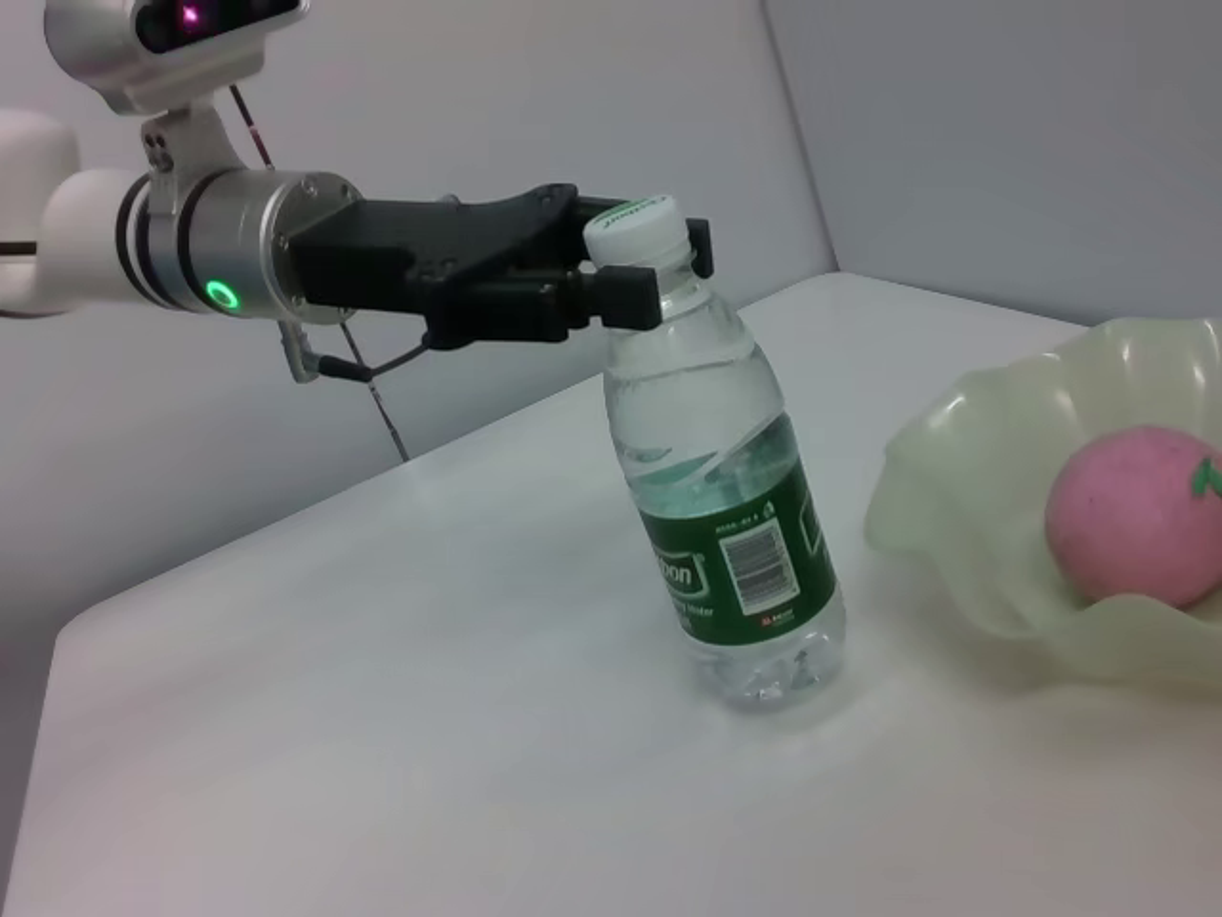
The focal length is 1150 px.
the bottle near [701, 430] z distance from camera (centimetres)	37
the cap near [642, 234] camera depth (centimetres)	35
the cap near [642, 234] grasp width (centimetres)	3
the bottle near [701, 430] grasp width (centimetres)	6
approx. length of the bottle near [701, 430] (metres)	0.18
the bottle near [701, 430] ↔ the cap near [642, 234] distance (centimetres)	7
